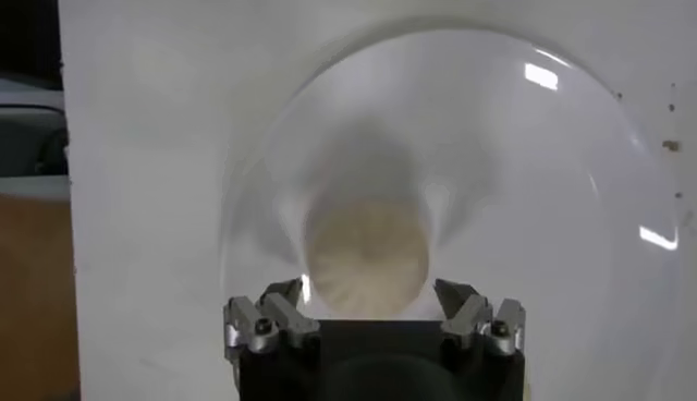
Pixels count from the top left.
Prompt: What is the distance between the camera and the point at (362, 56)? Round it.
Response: 24 cm

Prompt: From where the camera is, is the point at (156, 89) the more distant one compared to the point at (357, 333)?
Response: Yes

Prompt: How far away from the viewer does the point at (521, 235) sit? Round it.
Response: 27 cm

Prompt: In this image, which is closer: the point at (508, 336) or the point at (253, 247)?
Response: The point at (508, 336)

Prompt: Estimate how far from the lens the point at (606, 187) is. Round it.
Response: 27 cm

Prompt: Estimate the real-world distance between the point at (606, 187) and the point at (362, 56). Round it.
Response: 20 cm

